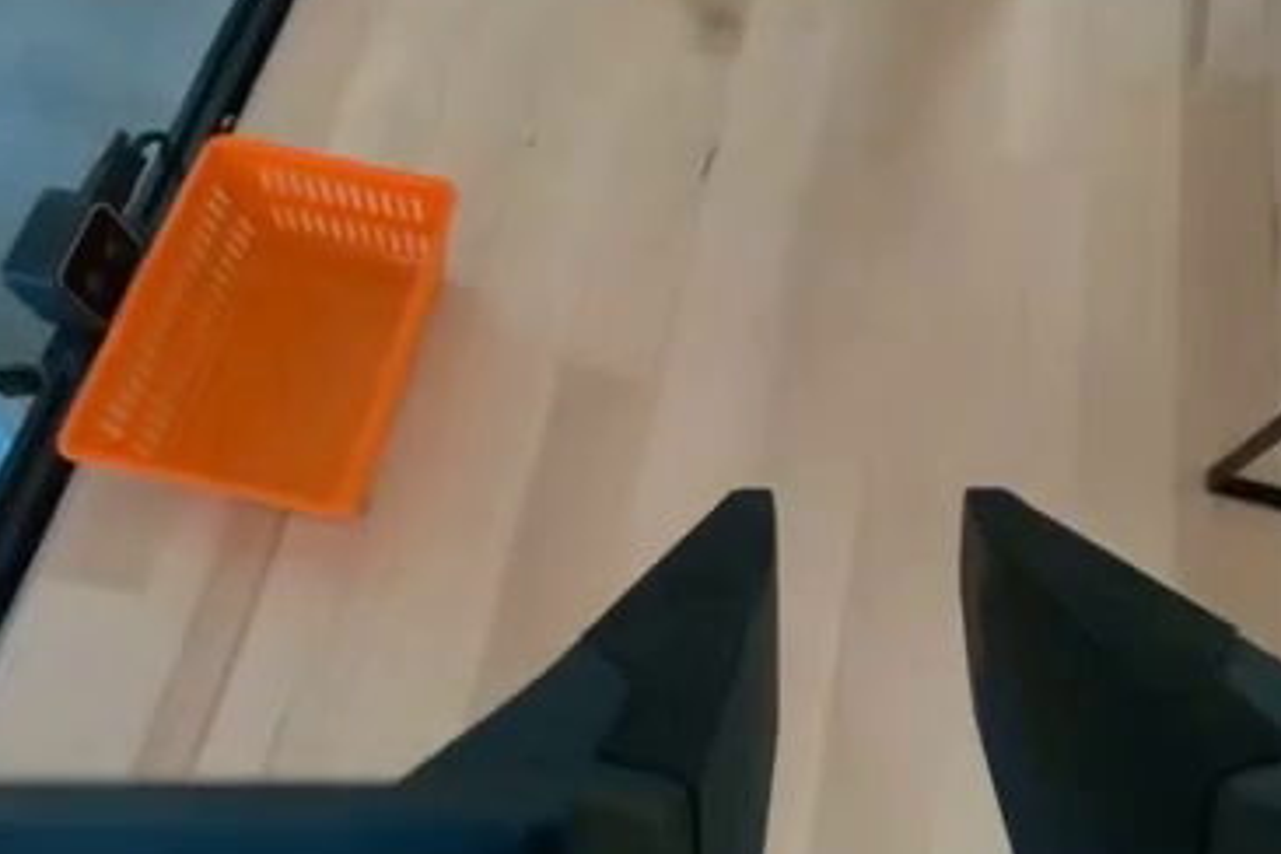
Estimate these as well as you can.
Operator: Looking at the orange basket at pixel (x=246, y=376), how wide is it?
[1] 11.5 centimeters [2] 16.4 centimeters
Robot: [1]
